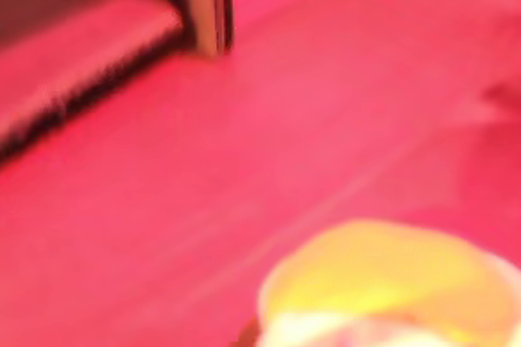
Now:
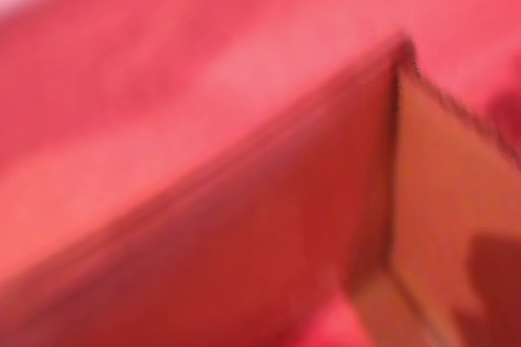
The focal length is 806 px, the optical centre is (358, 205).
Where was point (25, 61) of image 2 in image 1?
out of view
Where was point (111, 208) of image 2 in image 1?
out of view
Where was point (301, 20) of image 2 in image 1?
out of view
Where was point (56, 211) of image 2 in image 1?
out of view
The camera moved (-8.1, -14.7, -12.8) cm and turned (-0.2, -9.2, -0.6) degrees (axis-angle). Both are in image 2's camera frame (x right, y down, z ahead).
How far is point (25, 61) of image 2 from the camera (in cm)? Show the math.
In image 1: out of view, so can't triangulate
Depth by eye ~ 43.0 cm
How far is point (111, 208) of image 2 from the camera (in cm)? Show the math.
In image 1: out of view, so can't triangulate
Depth by eye ~ 38.6 cm
